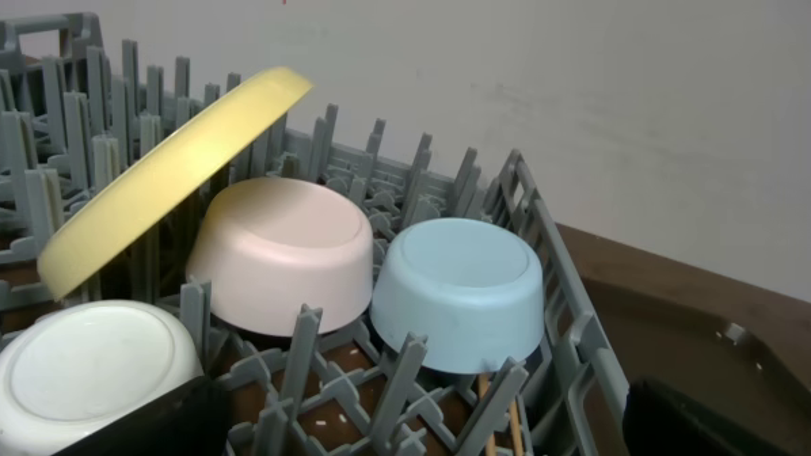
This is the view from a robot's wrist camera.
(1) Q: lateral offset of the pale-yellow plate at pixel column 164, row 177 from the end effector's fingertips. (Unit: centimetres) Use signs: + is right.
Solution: -10.6
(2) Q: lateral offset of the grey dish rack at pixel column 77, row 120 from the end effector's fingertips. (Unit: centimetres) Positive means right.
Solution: -25.4
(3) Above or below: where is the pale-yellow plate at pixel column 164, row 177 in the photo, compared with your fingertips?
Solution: above
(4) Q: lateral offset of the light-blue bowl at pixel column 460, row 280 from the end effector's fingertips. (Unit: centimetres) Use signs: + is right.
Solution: 2.4
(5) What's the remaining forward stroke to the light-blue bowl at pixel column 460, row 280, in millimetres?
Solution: 146
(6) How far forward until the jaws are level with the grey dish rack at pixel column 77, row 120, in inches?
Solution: 10.2
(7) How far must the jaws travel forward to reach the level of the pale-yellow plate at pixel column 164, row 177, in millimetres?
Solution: 105
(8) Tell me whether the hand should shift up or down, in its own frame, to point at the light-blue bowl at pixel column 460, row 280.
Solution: down
